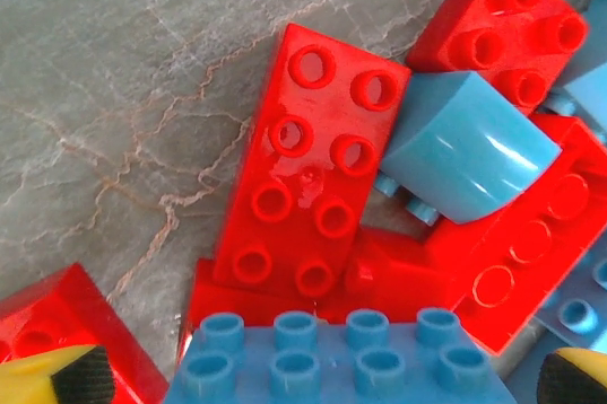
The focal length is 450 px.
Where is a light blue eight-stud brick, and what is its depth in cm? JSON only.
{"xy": [337, 383], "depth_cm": 8.3}
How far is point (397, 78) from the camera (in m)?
0.104
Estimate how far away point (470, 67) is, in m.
0.106
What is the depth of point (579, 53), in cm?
12.1
